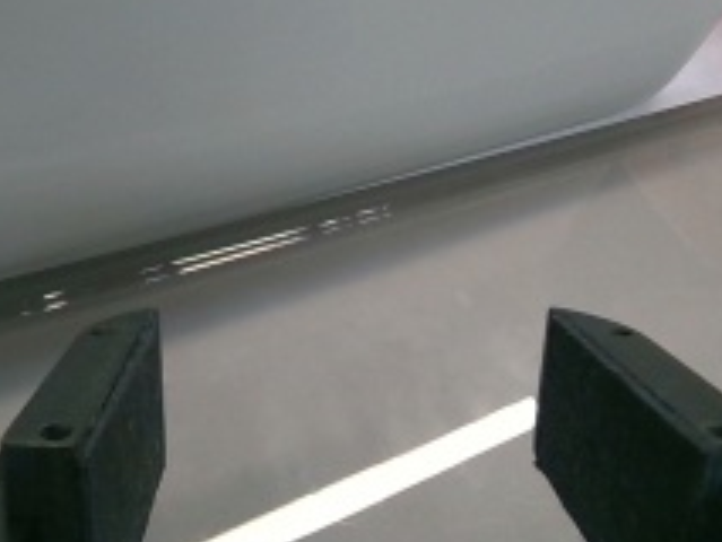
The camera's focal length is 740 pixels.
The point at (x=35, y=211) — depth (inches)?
5.0 inches
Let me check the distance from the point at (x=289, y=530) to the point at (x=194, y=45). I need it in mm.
83 millimeters
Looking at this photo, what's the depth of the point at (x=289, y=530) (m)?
0.126 meters
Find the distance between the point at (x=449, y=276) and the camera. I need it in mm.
175 millimeters
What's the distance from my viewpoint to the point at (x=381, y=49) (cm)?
14.5 centimeters
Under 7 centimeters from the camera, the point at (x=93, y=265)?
nope
